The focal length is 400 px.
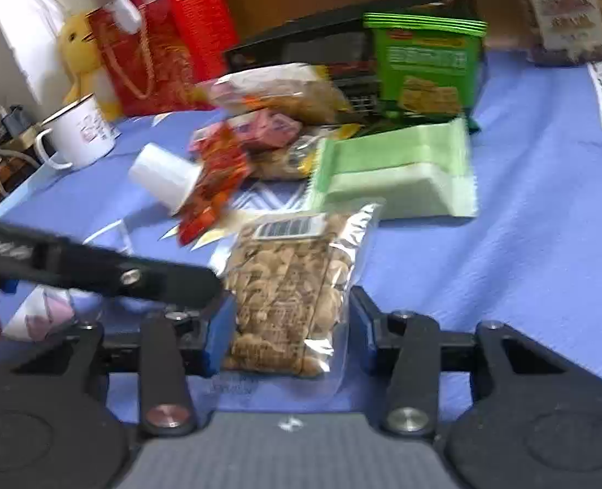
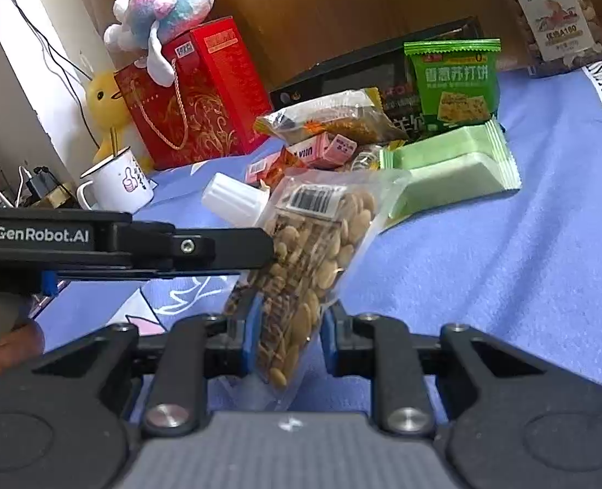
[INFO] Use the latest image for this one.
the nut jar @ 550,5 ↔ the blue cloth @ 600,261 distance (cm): 31.0
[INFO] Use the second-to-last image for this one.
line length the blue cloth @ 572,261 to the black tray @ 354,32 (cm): 21.2
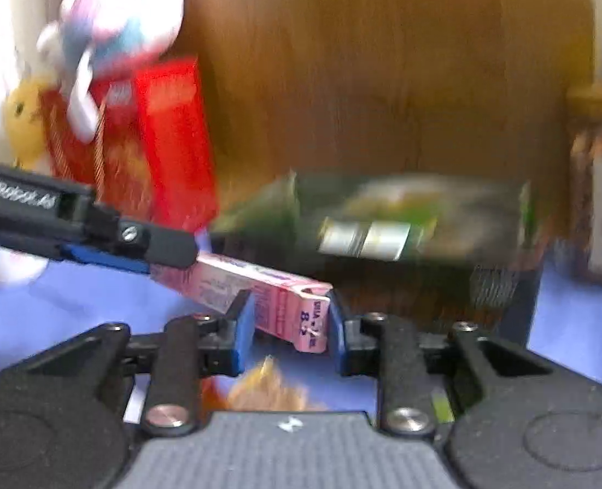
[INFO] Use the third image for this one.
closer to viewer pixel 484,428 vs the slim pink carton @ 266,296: pixel 484,428
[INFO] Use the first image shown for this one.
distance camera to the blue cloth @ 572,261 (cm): 13.7
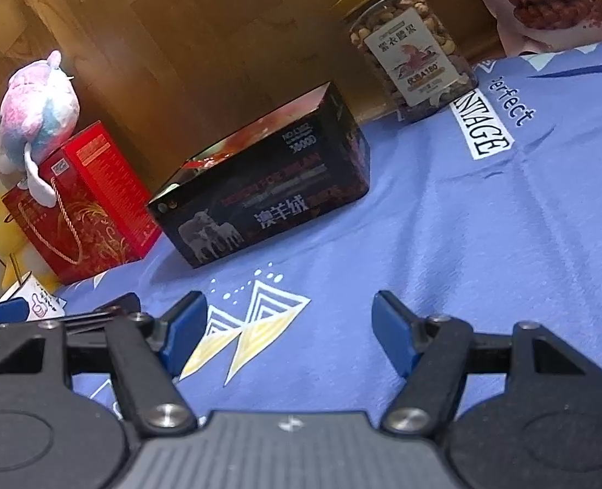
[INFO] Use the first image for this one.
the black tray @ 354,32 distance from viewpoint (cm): 25.9
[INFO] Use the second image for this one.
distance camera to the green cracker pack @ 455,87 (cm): 27.0
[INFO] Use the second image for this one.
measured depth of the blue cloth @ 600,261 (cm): 14.4
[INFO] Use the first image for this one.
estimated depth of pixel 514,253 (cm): 15.1
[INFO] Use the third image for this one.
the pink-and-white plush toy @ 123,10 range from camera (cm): 31.4
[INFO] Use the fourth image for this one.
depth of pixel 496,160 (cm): 25.4
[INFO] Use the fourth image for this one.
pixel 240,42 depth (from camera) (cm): 47.1
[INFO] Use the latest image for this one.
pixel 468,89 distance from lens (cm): 37.5
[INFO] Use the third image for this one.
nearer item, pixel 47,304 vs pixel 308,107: pixel 47,304
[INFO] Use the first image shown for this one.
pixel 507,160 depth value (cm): 19.9
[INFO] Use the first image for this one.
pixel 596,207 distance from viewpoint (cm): 14.8
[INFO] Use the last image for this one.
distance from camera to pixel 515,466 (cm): 4.5
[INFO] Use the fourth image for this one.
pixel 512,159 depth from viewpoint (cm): 24.5
